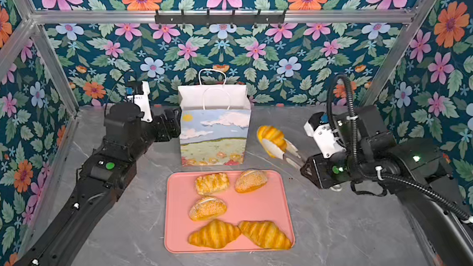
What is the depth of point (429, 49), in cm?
91.3
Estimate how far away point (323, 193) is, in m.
0.997
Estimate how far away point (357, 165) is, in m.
0.522
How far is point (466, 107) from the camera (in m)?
0.797
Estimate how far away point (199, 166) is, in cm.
105.6
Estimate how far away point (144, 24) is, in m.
0.982
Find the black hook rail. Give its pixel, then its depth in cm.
(208, 18), 92.2 cm
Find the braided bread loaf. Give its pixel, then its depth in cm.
(206, 184), 96.3 cm
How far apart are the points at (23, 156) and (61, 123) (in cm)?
27.8
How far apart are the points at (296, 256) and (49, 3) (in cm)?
104.9
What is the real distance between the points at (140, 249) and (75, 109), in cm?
66.9
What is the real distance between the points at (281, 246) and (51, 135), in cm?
89.2
